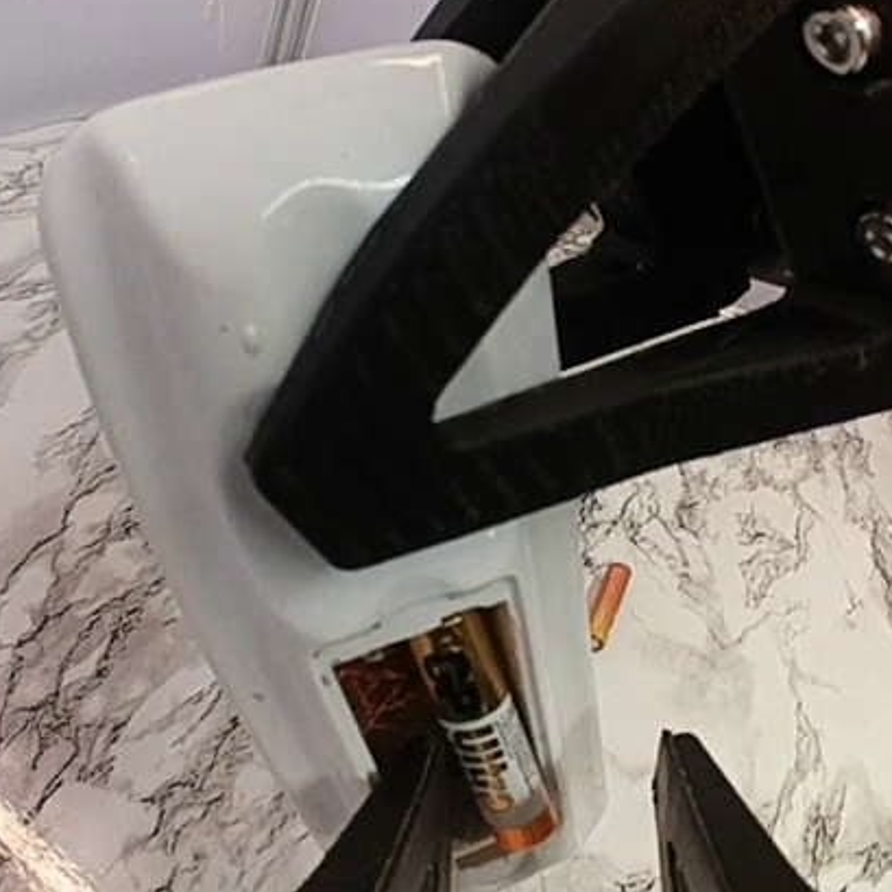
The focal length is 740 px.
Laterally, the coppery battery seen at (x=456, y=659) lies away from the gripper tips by 1.2 cm to the left.
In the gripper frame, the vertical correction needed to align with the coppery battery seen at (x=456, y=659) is 2.3 cm up.
